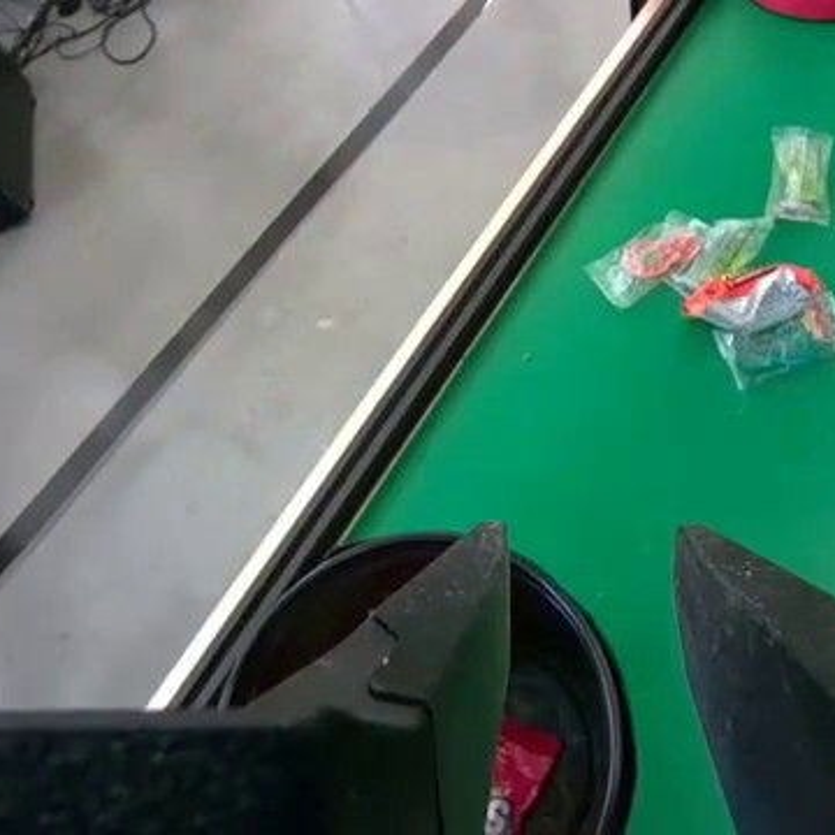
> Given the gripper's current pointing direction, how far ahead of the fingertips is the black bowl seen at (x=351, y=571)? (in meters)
about 0.164 m
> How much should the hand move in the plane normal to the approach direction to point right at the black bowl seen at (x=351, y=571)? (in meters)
left by 0.080 m, then down by 0.101 m
